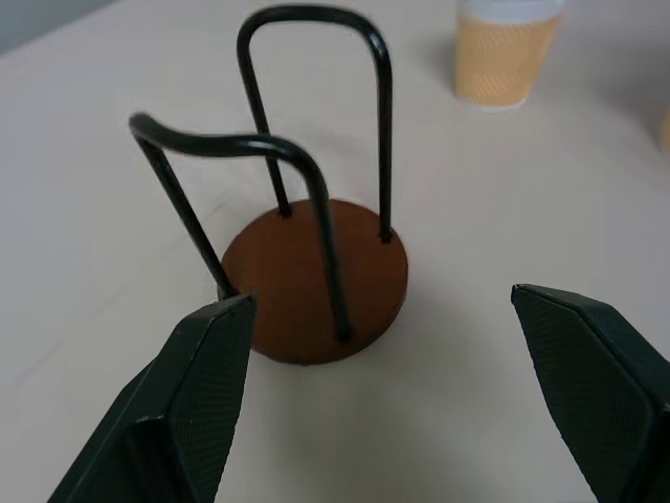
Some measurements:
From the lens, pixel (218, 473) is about 74 mm away.
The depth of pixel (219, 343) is 79 mm.
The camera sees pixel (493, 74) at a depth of 288 mm.
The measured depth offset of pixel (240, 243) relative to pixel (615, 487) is 178 mm.
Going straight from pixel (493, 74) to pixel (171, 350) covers 295 mm.
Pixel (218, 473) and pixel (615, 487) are 68 mm apart.
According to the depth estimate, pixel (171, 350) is 71 mm from the camera.
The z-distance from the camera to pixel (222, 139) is 100 mm.
